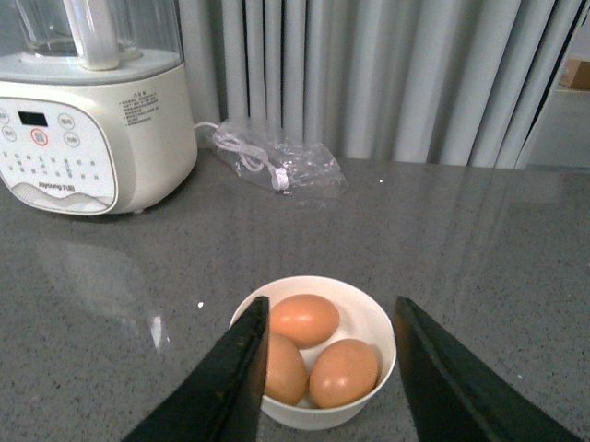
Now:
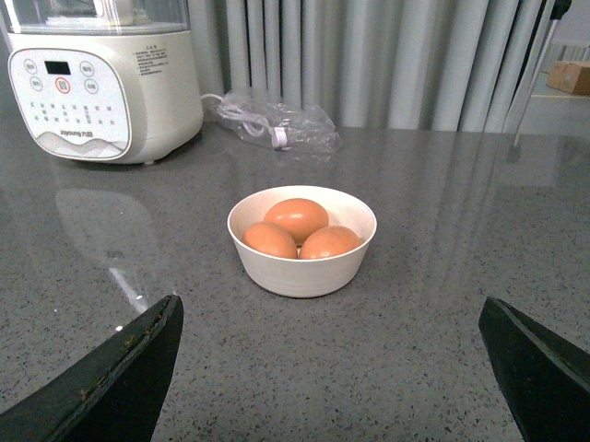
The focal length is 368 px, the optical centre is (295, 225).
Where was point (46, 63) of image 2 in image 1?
[20, 113]
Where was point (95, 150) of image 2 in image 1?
[78, 204]
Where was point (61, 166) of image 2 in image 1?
[39, 215]
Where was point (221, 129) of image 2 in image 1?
[217, 160]
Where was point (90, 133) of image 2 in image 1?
[72, 187]
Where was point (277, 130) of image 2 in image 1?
[278, 172]
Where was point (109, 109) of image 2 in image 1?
[92, 163]
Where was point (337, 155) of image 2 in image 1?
[343, 199]
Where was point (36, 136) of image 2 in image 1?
[11, 186]
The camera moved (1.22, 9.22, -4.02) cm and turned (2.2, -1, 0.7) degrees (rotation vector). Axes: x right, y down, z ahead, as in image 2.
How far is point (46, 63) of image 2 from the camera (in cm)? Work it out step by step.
Match in image 1: (20, 113)
Lens distortion: small
With the camera's turn undone = (20, 113) rotated by (-2.2, 1, -0.7) degrees = (31, 133)
Parallax in y = 133 - 63 = 70 px
Pixels from centre = 133 - 225 = -92 px
Depth = (focal length * move down - pixels from centre * move ahead) / parallax = (368 * 9.22 - (-92) * (-4.02)) / 70 = (3392.96 - 369.84) / 70 = 3023.12 / 70 = 43.2 cm
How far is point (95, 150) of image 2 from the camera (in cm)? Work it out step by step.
Match in image 1: (78, 204)
Lens distortion: small
With the camera's turn undone = (78, 204) rotated by (-2.2, 1, -0.7) degrees = (87, 221)
Parallax in y = 221 - 150 = 71 px
Pixels from centre = 221 - 225 = -4 px
Depth = (focal length * move down - pixels from centre * move ahead) / parallax = (368 * 9.22 - (-4) * (-4.02)) / 71 = (3392.96 - 16.08) / 71 = 3376.88 / 71 = 47.6 cm
